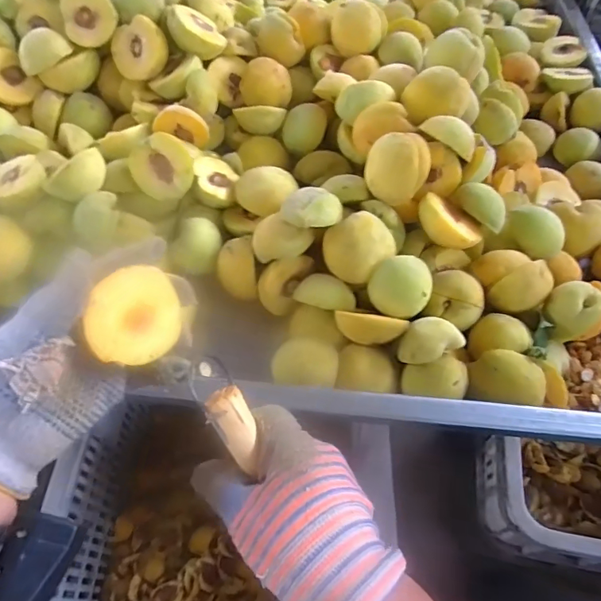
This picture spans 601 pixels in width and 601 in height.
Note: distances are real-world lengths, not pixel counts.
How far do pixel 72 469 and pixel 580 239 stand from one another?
0.58 metres

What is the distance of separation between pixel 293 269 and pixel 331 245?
4.7 centimetres

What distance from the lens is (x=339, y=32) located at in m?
0.56

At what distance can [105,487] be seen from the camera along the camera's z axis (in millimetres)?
567

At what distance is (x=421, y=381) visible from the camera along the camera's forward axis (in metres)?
0.40

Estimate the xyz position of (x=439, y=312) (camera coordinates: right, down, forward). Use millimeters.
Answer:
(127, 11, 426)

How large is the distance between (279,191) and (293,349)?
0.16 m

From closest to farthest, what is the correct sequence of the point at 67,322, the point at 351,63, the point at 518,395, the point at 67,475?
1. the point at 67,322
2. the point at 518,395
3. the point at 67,475
4. the point at 351,63

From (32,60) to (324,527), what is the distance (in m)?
0.56

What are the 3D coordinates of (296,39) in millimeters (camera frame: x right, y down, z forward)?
(-5, -309, 551)

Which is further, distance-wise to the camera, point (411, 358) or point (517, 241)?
point (517, 241)

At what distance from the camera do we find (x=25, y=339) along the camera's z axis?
25.2 cm

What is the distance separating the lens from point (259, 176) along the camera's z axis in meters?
0.46

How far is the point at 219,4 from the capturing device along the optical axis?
562 mm

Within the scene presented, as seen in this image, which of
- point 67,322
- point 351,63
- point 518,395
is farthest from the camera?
point 351,63

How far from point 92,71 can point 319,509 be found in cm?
53.3

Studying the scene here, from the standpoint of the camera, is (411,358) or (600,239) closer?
(411,358)

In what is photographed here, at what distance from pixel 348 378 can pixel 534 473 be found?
36.7 cm

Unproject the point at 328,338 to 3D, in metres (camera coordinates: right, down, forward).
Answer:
(0.026, 0.035, 0.427)

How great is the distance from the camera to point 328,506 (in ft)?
0.80

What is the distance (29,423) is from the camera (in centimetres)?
26.5

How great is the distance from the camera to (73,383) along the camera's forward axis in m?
0.29
